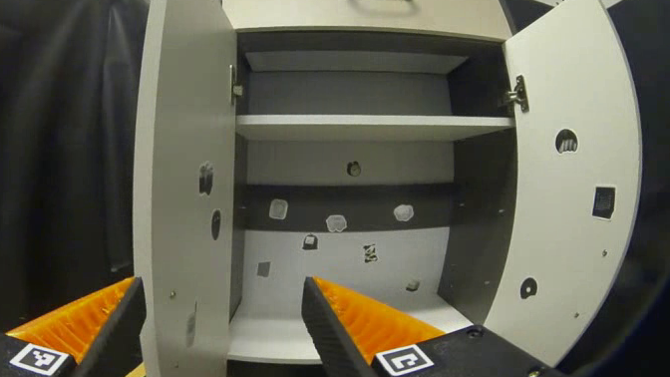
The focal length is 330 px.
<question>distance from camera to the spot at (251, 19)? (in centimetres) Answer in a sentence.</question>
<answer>It's roughly 40.6 cm from the lens.</answer>
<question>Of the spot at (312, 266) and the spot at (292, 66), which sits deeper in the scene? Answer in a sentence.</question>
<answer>That's the spot at (312, 266).</answer>
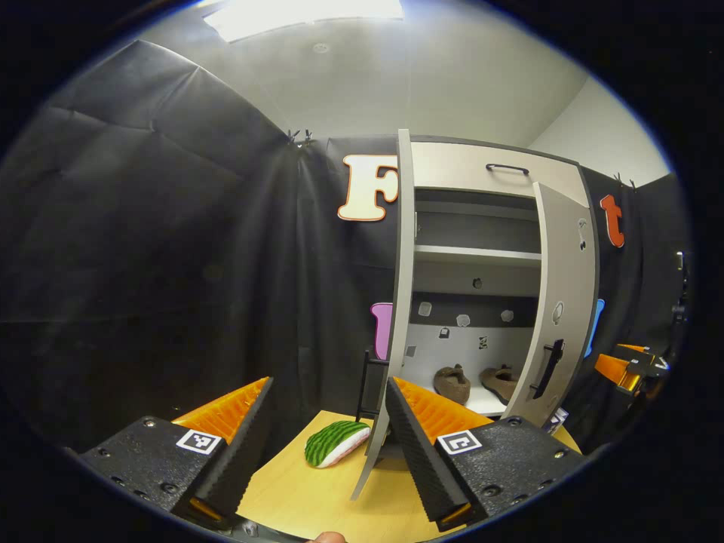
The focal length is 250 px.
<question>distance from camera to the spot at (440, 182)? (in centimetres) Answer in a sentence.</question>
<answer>It's roughly 48.3 cm from the lens.</answer>
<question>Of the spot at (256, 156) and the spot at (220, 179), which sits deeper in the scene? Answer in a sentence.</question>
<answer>That's the spot at (256, 156).</answer>
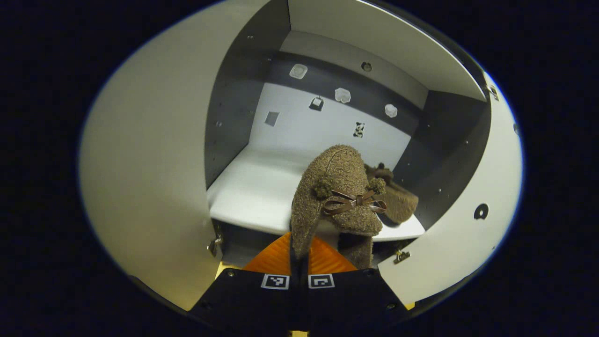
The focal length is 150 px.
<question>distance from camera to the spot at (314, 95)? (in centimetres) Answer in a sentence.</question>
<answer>It's roughly 20.9 cm from the lens.</answer>
